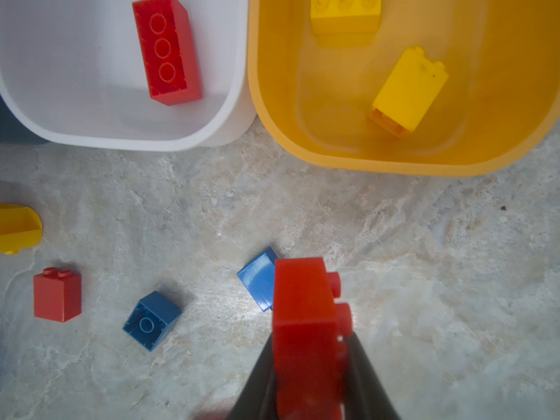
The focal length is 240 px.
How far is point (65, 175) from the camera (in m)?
0.221
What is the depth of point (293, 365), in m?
0.066
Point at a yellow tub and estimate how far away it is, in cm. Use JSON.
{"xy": [506, 46], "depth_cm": 15.1}
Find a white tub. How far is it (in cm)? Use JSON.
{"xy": [70, 76], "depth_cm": 18.1}
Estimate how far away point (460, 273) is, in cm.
19.3
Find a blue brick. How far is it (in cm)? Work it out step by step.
Location: (154, 317)
Edges: (135, 307), (168, 332)
Span in the image = √((168 - 135)² + (332 - 307)²) = 41 px
Physical span ≈ 3.5 cm
Distance = focal length × physical span / span in the image = 240 × 3.5 / 41 = 20.5 cm
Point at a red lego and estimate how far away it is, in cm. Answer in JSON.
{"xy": [161, 16], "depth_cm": 17.1}
